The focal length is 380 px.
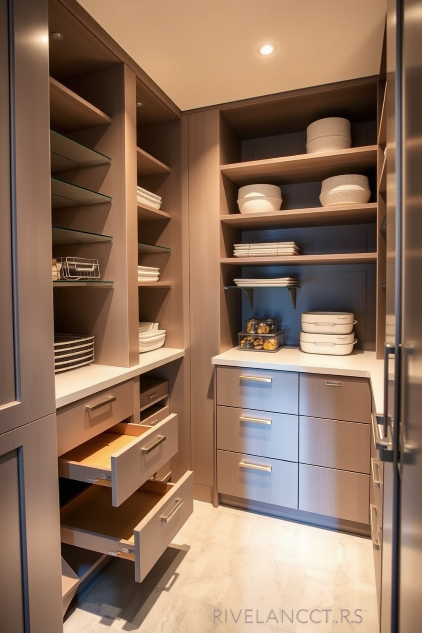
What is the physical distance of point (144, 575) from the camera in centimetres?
136

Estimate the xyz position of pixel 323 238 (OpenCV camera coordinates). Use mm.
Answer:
(719, -500, 2439)

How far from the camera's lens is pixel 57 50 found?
1638mm

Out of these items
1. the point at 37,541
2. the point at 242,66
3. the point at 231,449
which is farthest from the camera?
the point at 231,449

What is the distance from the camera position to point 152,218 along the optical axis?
2340 millimetres

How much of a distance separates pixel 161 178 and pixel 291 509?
208cm

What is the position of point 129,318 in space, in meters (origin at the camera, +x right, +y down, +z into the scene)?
(-0.39, 0.01, 1.85)

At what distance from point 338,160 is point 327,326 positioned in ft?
2.96

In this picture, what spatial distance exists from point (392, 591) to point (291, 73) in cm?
207

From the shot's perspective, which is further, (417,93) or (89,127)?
(89,127)

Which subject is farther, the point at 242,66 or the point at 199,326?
the point at 199,326

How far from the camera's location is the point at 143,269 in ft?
7.02

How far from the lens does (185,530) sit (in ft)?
6.65

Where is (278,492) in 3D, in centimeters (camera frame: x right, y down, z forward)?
(37, 96, 209)

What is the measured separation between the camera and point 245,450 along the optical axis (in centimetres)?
216

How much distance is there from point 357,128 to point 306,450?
6.26ft

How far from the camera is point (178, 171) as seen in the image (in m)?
2.32

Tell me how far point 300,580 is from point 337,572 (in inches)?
7.4

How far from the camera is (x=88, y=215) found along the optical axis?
6.16 feet

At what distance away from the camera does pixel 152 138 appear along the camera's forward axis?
7.79ft

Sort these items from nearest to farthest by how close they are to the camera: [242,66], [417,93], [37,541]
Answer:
[417,93] < [37,541] < [242,66]

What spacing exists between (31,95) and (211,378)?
5.40 feet

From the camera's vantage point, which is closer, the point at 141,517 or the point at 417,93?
the point at 417,93
